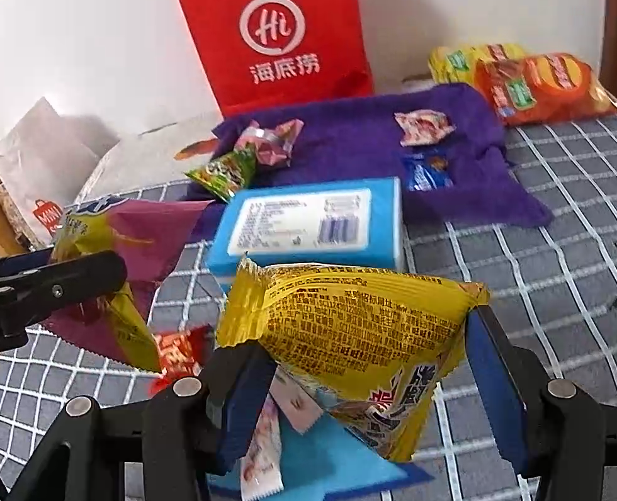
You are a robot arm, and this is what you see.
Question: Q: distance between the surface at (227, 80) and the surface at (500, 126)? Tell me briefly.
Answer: That's roughly 0.366m.

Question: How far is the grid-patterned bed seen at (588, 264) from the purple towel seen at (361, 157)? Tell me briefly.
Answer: It's about 0.277m.

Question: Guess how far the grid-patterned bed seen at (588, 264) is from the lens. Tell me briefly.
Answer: 0.265m from the camera.

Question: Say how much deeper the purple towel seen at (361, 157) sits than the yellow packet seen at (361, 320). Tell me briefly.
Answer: The gap is 0.337m.

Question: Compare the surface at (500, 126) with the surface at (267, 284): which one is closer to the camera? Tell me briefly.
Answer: That would be the surface at (267, 284).

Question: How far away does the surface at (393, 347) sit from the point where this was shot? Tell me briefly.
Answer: The surface at (393, 347) sits about 0.107m away.

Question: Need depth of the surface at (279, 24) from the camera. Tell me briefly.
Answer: The camera is 0.433m from the surface at (279, 24).

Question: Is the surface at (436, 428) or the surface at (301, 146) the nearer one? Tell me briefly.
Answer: The closer one is the surface at (436, 428).

